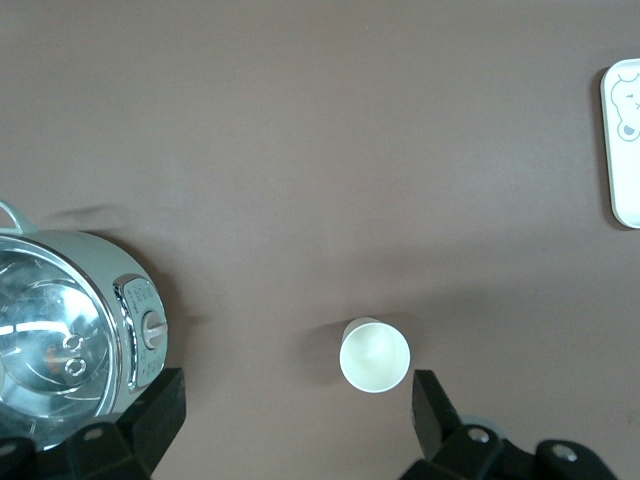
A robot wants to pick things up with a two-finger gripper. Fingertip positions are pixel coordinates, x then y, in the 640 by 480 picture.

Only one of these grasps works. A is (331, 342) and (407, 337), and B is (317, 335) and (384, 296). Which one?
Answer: A

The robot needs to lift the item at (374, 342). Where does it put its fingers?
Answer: [[336, 368], [402, 329]]

